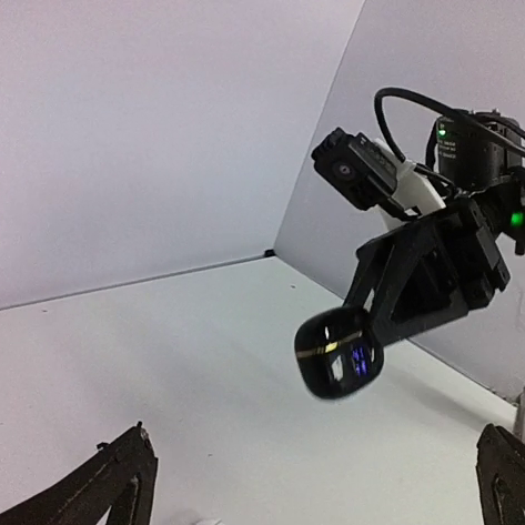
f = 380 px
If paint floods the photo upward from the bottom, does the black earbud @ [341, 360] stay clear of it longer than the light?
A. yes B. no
B
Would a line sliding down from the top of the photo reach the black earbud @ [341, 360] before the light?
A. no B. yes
A
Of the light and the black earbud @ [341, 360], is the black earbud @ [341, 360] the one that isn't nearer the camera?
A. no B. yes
A
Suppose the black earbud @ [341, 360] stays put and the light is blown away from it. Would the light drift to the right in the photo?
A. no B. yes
B
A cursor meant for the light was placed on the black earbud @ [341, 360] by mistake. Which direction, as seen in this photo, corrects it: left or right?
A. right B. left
A
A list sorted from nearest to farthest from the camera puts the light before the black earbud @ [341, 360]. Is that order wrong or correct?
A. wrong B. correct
A
